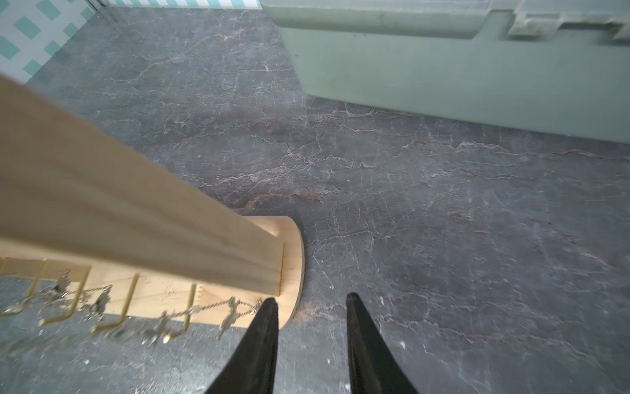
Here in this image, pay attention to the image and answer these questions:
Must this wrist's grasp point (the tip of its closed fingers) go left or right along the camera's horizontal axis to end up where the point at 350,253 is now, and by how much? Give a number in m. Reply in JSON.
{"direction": "right", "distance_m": 0.035}

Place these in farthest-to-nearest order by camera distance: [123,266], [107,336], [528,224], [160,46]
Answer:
1. [160,46]
2. [107,336]
3. [528,224]
4. [123,266]

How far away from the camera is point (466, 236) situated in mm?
182

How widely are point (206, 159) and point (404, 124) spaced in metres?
0.230

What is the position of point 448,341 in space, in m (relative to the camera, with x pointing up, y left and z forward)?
(-0.101, -0.100, 0.159)

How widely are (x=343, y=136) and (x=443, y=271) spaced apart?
0.152 m

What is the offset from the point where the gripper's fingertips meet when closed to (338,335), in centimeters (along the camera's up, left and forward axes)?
(-5.5, -2.2, 7.8)

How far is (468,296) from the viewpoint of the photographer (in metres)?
0.167

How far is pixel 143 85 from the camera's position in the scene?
357 millimetres

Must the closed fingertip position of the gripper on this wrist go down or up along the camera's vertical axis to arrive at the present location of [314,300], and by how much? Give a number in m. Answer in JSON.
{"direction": "down", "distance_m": 0.036}

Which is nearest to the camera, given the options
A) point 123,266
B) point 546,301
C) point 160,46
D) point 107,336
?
point 123,266

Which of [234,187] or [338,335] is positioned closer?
[338,335]

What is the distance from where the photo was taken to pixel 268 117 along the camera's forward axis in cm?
27.6

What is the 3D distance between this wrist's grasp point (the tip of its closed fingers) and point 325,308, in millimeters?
96

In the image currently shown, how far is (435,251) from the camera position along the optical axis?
18.3 cm

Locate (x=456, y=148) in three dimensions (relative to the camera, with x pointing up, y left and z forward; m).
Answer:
(0.038, -0.142, 0.213)

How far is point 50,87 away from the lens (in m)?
0.415

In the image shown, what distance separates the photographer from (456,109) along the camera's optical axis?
0.205m

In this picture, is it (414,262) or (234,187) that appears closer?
(414,262)

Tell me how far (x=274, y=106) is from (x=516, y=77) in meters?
0.230

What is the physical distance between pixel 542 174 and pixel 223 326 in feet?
0.971

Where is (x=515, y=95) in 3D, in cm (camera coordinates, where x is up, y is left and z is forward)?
(7.0, -16.1, 17.2)

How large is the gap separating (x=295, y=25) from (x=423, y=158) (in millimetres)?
161

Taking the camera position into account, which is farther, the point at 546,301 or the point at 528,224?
the point at 528,224

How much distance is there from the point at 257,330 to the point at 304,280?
0.124 metres

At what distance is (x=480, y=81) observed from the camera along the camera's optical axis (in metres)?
0.172

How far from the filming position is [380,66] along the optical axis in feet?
0.627
